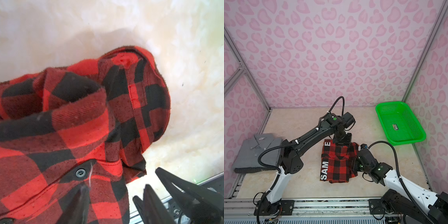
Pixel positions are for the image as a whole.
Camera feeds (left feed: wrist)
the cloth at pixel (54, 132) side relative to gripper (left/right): Left
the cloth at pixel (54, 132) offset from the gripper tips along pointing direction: 13 millimetres
